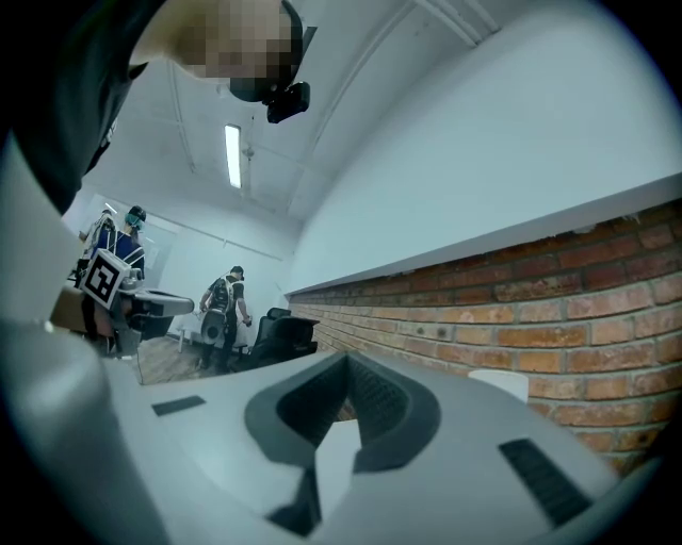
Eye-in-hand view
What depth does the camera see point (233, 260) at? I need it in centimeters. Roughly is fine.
309 centimeters
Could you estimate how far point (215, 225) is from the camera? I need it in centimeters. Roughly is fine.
298 centimeters
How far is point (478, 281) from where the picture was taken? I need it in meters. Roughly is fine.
0.41 meters
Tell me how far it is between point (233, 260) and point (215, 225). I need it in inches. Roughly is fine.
37 inches
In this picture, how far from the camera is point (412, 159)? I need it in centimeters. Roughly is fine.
66 centimeters
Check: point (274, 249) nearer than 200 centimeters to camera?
no
